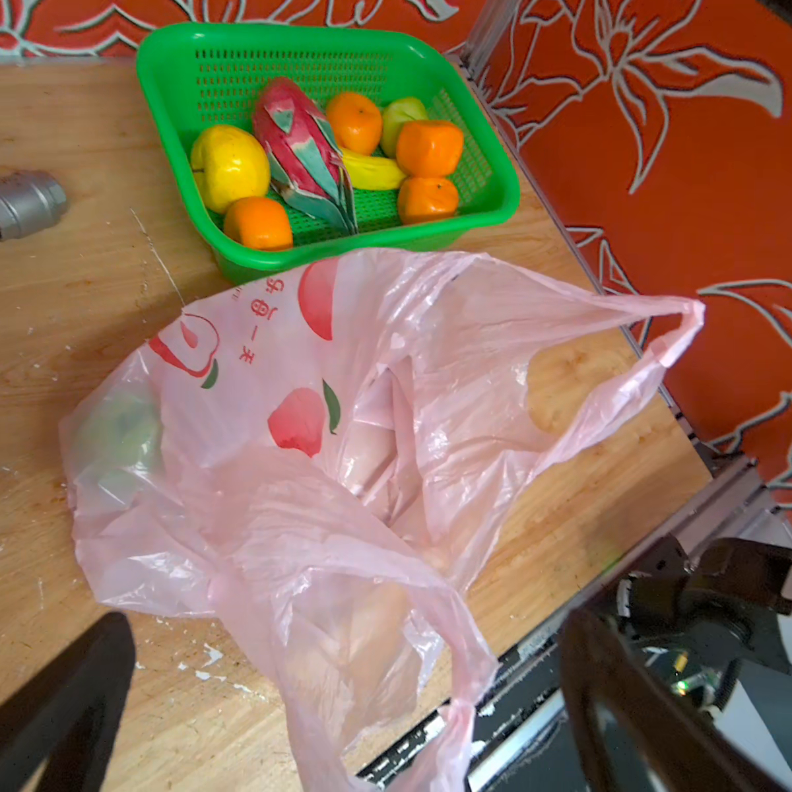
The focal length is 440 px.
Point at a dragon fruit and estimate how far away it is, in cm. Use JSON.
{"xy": [290, 125], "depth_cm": 44.5}
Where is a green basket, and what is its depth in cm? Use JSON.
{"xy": [207, 67], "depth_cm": 46.1}
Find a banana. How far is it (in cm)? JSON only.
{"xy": [374, 171], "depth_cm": 53.8}
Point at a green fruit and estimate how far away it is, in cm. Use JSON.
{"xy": [405, 111], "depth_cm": 54.0}
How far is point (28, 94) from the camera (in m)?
0.462
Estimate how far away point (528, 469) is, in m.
0.334
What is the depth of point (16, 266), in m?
0.396
